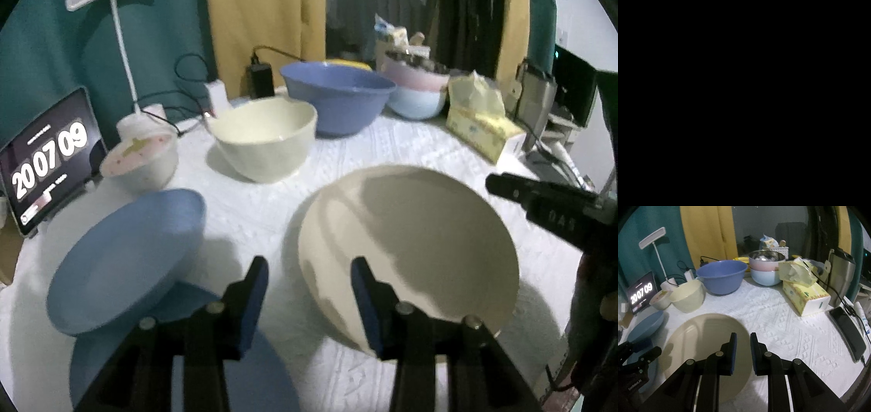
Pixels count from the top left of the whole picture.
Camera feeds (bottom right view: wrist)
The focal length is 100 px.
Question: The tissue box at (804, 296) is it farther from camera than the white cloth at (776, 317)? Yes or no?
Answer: No

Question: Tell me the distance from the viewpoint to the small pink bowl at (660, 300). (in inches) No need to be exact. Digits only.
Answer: 10

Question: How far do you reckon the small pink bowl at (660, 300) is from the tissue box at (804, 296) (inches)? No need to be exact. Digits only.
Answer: 18

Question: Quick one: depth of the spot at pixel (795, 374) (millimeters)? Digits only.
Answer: 51

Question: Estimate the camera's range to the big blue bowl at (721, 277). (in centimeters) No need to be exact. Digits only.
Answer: 23

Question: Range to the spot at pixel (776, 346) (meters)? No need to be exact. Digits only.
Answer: 0.16

